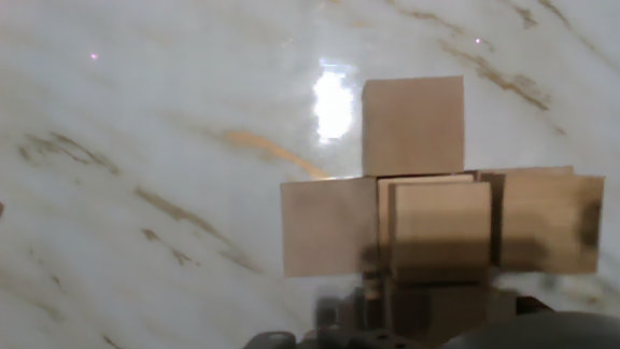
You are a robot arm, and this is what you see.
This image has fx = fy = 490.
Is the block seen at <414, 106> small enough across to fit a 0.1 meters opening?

yep

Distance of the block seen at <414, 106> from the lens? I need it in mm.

approximately 290 millimeters

